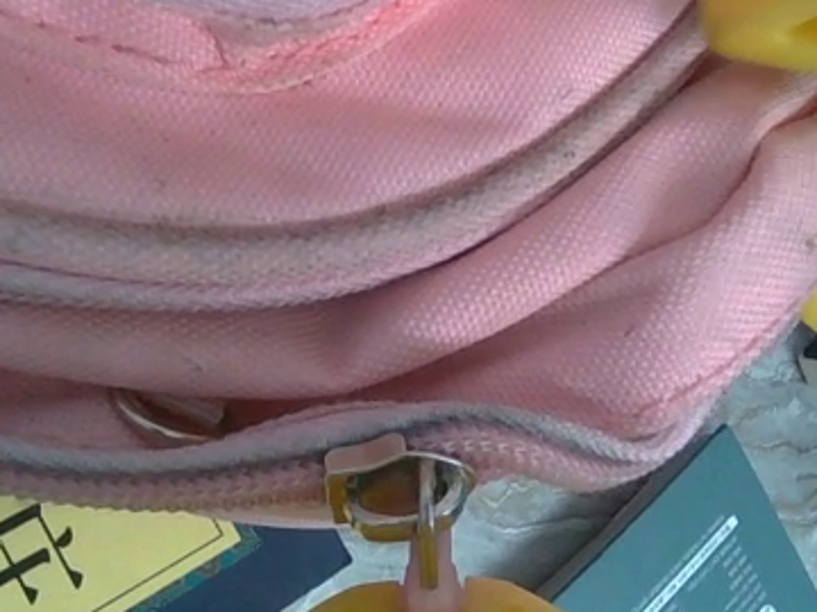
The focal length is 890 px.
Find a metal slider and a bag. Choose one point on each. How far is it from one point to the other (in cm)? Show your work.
Metal slider: pixel (398, 497), depth ≈ 8.2 cm
Bag: pixel (171, 134), depth ≈ 7.5 cm
Difference in the image plane ≈ 3.7 cm
Depth difference = 8.2 − 7.5 = 0.7 cm
Total distance = √(difference in the image plane² + depth difference²) = √(3.7² + 0.7²) = 3.8 cm
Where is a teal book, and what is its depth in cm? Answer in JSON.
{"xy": [695, 579], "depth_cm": 21.9}
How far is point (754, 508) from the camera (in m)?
0.23
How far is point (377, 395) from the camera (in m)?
0.09
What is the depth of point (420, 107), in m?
0.08
